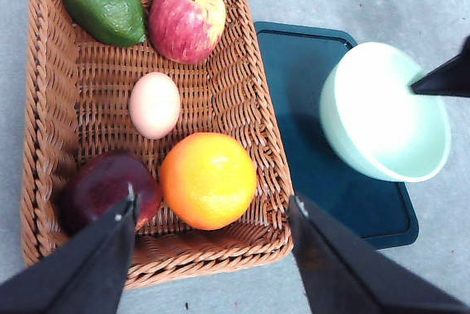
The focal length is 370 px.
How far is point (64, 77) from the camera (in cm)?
31.3
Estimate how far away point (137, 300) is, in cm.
29.3
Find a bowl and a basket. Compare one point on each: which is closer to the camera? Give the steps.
Bowl: pixel (388, 130), depth ≈ 40.3 cm
Basket: pixel (81, 78), depth ≈ 33.8 cm
Depths: 33.8 < 40.3
Closer to the camera: basket
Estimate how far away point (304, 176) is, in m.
0.39
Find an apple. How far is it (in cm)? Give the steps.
Position in the image: (187, 11)
Edge pixels: (152, 4), (219, 38)
Size in the image = √((219 - 152)² + (38 - 4)²) = 75 px
Actual size ≈ 6.7 cm
Depth = focal length × actual size / size in the image = 370 × 6.7 / 75 = 33.1 cm
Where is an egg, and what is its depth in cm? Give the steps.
Position in the image: (154, 104)
Edge pixels: (154, 72), (154, 138)
Size in the image = 138 - 72 = 66 px
Actual size ≈ 5.9 cm
Depth = focal length × actual size / size in the image = 370 × 5.9 / 66 = 33.1 cm
